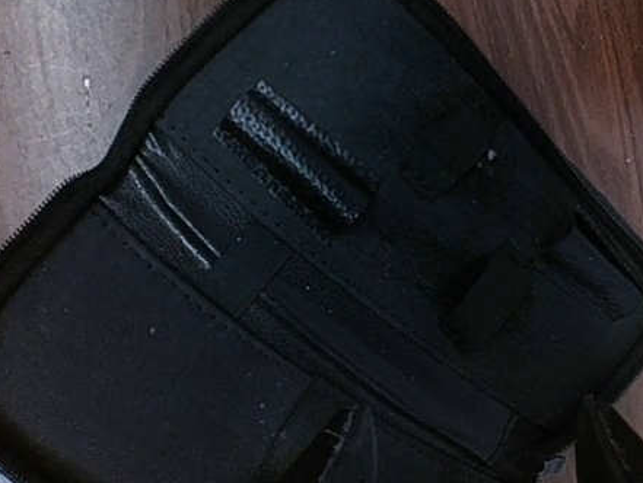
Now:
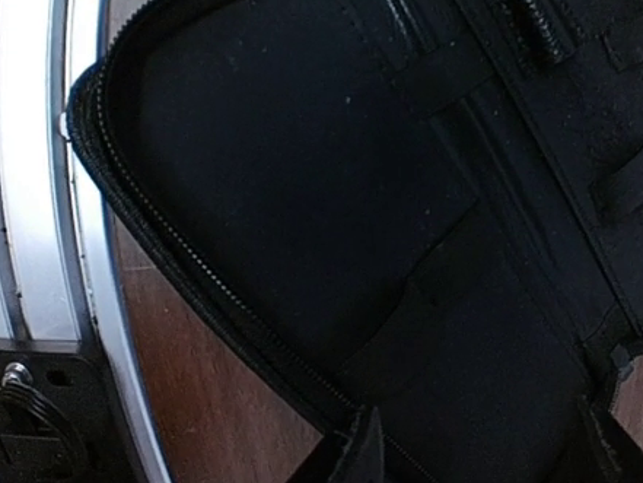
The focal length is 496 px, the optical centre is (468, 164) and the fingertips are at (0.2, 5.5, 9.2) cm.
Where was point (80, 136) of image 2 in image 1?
out of view
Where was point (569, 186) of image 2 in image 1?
[413, 331]
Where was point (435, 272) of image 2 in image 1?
[285, 457]
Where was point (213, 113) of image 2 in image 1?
[45, 377]
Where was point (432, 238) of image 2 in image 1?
[274, 427]
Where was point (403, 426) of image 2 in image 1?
out of view
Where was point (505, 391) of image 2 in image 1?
out of view
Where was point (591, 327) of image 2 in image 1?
[490, 446]
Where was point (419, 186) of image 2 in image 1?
[246, 384]
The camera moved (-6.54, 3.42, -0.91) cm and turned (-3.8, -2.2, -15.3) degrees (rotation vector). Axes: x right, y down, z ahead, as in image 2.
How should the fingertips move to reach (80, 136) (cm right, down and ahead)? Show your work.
Match in image 1: out of view, so can't triangulate
Estimated depth ≈ 9.0 cm
Right of the camera ≈ -9.0 cm
Down from the camera ≈ -0.7 cm
From the fingertips = (right, down, depth) − fingertips = (-9.0, -0.7, 9.0) − (0.2, 5.5, 9.2) = (-9.2, -6.2, -0.2) cm
Between the fingers? no
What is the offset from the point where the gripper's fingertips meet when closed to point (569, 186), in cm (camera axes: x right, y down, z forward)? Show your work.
Match in image 1: (413, 331)
Lens distortion: small
Without the rotation = (413, 331) rotated by (3.8, 2.2, 15.3) degrees = (396, 277)
Disparity in x = 396 − 569 = -173 px
Pixels from centre = 396 − 468 = -72 px
Depth = (focal length × move right − pixels from centre × move ahead) / disparity = (496 × (-6.54) − (-72) × (-0.91)) / (-173) = (-3243.84 − 65.52) / (-173) = -3309.36 / (-173) = 19.1 cm
Right of the camera = (x − centre x) × depth / focal length = (569 − 468) × 19.1 / 496 = 3.9 cm
Down from the camera = (y − centre y) × depth / focal length = (186 − 164) × 19.1 / 496 = 0.8 cm
From the fingertips = (right, down, depth) − fingertips = (3.9, 0.8, 19.1) − (0.2, 5.5, 9.2) = (3.7, -4.7, 9.9) cm
Between the fingers? no
